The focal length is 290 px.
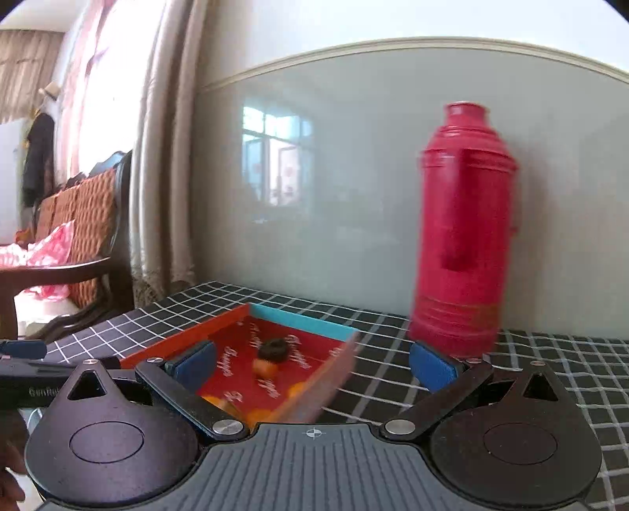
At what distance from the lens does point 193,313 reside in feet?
1.68

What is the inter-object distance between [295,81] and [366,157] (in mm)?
251

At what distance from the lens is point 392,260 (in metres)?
0.54

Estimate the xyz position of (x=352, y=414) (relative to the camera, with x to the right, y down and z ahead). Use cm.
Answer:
(4.0, 14.4, 27.1)

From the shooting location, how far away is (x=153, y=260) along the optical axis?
0.66 metres

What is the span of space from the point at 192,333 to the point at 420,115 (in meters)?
0.51

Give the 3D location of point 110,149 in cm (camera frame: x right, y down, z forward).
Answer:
(-99.9, -60.0, 111.5)

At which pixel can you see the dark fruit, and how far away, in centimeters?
[274, 348], 36.4 centimeters

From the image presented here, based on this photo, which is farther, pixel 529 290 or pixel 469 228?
pixel 529 290

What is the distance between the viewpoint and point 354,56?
48.8cm

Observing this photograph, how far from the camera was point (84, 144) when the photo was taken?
4.272ft

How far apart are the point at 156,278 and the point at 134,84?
3.390 ft

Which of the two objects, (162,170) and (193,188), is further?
(193,188)

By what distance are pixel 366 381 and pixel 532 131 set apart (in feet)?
1.63

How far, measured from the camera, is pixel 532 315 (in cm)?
42.3

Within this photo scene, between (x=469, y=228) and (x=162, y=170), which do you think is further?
(x=162, y=170)

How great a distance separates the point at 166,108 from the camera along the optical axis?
23.68 inches

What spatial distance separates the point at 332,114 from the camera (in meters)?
0.54
